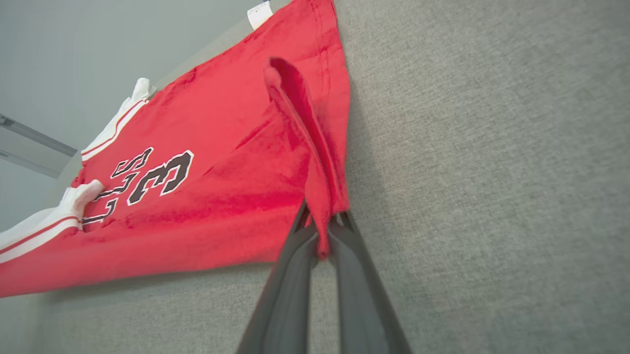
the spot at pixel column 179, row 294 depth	17 cm.
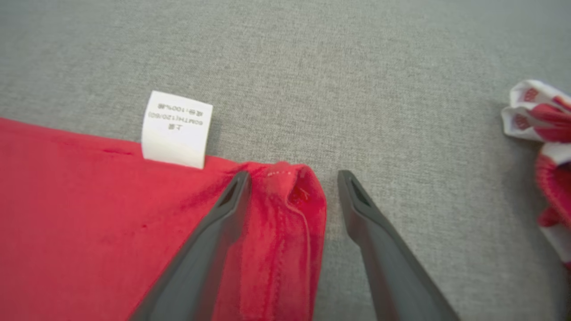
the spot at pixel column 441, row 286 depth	9 cm.
